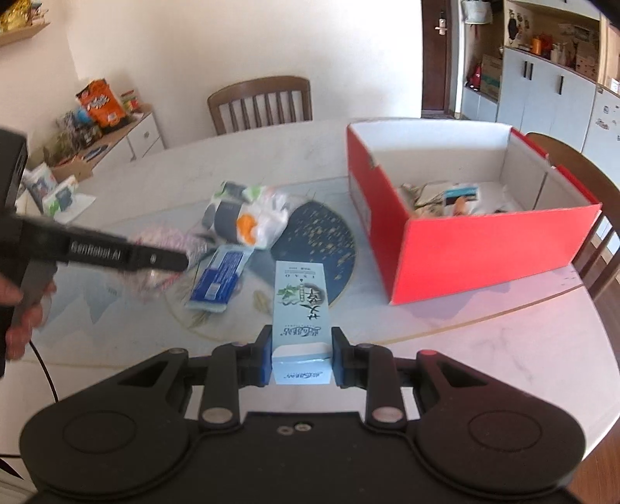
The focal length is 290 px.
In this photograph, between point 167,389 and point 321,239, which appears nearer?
point 167,389

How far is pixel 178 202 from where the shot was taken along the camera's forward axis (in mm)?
468

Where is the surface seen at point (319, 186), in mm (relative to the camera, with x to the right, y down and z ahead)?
(24, -124, 442)

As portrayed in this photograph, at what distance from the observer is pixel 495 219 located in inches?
7.80

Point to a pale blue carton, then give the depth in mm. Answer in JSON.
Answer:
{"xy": [300, 310], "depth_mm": 143}

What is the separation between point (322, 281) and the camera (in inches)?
6.30

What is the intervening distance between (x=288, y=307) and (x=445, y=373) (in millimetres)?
86

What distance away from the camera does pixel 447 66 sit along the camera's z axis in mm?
2273

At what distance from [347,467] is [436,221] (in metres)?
0.196

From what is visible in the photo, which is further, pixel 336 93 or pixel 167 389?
pixel 336 93

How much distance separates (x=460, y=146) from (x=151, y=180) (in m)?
0.602

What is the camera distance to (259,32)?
0.920 meters

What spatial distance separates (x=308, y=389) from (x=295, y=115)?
1234 mm

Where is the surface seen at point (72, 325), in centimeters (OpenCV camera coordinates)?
(-32.9, 8.5, 30.5)

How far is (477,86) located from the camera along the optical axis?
202.7cm

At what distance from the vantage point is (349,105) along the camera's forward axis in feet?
3.970

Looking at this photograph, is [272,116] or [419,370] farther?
[272,116]

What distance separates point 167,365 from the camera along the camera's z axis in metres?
0.078

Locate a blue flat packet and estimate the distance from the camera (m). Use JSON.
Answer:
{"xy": [219, 281], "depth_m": 0.309}
